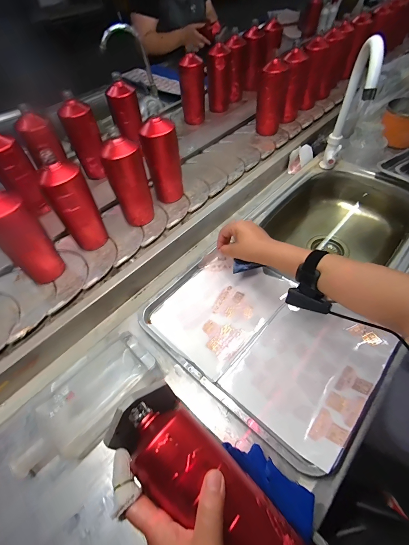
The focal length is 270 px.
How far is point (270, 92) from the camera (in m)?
0.772
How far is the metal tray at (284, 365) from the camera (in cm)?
47.3
